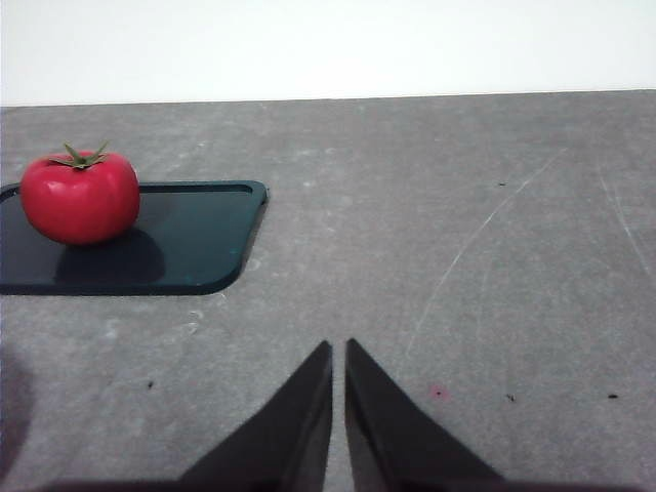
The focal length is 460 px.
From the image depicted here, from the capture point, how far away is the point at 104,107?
687mm

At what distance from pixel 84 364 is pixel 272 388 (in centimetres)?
11.5

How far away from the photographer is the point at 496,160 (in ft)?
1.593

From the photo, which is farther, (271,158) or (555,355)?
(271,158)

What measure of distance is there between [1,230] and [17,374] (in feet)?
0.620

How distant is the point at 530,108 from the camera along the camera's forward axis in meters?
0.616

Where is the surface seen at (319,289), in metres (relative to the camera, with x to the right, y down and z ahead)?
(-0.012, 0.031, 0.321)

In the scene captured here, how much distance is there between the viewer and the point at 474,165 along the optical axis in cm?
47.8

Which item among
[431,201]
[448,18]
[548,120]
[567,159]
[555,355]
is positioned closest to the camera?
[555,355]

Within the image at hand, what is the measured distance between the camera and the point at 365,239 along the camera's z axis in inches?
14.59

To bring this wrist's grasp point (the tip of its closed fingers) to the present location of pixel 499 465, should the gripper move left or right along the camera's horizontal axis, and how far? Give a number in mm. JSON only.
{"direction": "right", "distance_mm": 73}

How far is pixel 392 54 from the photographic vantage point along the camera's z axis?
64.9 cm

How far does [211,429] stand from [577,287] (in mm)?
247

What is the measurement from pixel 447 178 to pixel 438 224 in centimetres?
8.9

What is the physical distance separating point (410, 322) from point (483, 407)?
6.9 centimetres

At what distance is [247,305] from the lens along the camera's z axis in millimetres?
309

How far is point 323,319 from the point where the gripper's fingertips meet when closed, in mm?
174

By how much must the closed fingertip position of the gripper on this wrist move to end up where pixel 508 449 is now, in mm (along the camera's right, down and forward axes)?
(80, 67, 95)

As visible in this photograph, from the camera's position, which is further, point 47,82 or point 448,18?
point 47,82

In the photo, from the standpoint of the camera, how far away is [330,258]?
1.150 ft

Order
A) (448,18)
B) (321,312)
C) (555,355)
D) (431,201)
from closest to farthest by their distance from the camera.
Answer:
(555,355), (321,312), (431,201), (448,18)

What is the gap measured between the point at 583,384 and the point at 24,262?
1.277 feet

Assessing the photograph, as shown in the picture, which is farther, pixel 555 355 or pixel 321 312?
pixel 321 312

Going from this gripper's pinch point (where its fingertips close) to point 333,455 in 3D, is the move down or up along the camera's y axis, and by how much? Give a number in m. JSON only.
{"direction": "down", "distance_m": 0.070}

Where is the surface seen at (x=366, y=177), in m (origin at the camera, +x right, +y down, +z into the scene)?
(0.030, -0.067, 0.464)

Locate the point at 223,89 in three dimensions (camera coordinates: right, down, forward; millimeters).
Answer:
(-165, -228, 682)

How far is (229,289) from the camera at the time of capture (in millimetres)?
324
